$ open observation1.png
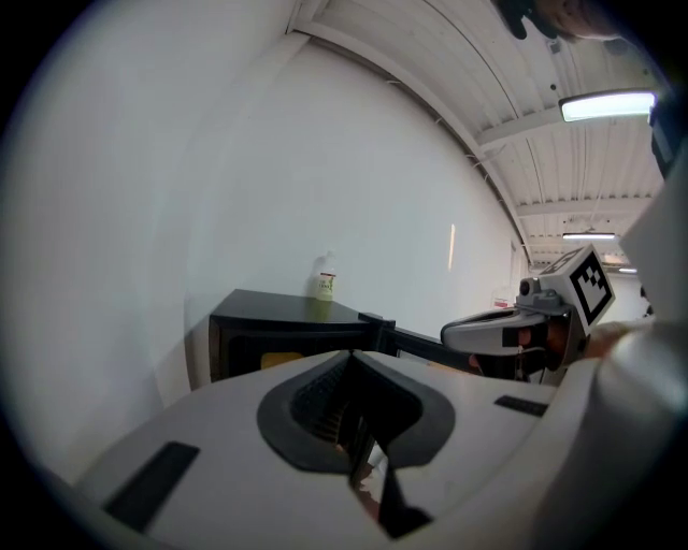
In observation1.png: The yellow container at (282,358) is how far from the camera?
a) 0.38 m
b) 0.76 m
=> a
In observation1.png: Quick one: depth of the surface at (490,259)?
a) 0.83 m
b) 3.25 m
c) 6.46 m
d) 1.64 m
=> d
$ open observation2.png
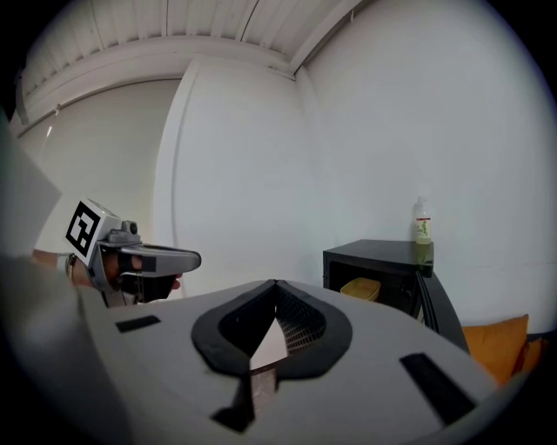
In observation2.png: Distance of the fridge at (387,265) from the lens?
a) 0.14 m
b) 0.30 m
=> b
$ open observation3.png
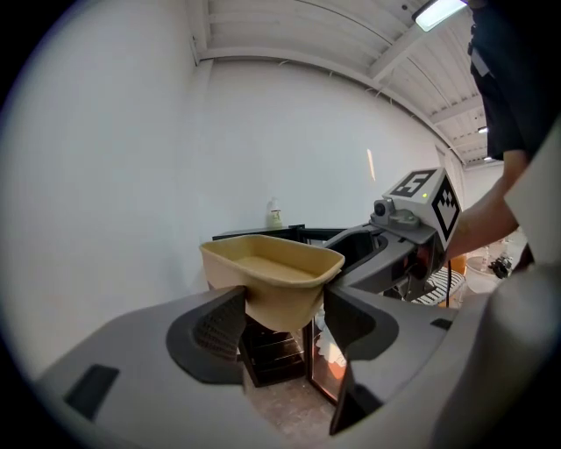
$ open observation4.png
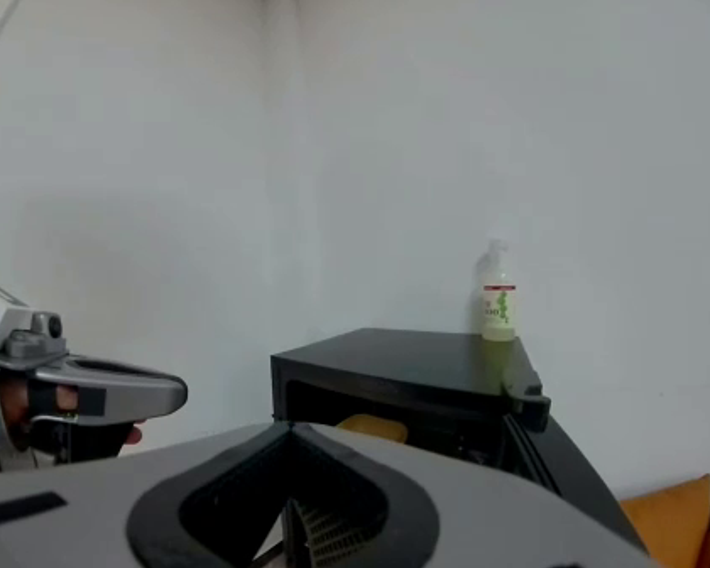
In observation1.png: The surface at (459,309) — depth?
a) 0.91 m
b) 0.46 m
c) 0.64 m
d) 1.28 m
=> d
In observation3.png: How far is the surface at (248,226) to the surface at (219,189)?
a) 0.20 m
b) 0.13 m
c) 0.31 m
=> c
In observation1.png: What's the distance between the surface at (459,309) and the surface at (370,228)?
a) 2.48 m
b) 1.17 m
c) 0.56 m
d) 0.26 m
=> b
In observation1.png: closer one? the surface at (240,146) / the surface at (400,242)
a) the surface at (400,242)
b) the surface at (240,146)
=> b
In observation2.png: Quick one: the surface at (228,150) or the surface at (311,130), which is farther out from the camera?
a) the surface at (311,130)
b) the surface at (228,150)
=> a
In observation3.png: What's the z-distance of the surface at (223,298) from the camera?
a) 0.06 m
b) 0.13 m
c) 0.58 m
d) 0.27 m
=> a
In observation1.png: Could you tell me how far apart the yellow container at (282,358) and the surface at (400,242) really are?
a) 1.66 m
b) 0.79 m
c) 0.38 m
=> b
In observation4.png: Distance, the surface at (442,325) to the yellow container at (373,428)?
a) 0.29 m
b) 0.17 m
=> a
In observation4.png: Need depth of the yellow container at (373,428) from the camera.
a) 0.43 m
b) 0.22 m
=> a
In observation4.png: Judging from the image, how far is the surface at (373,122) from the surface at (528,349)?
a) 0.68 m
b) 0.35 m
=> a
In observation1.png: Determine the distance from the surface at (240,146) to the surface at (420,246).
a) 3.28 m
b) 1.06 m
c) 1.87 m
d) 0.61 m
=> b
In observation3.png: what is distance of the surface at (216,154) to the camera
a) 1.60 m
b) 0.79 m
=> b
